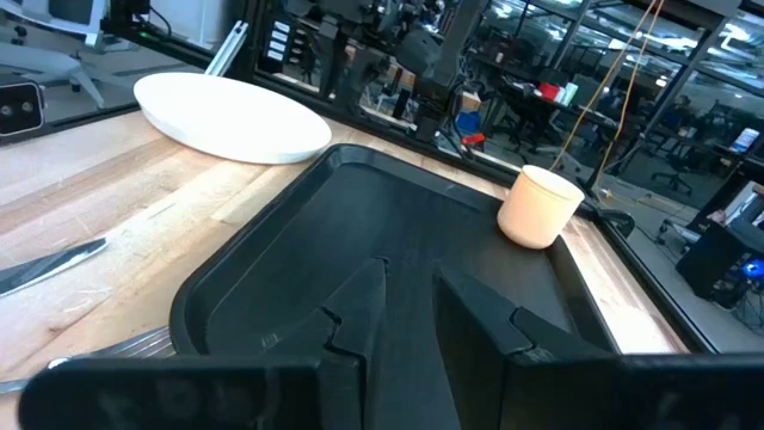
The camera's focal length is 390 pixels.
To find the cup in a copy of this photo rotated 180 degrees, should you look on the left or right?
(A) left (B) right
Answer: A
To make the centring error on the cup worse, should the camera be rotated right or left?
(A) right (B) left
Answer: B
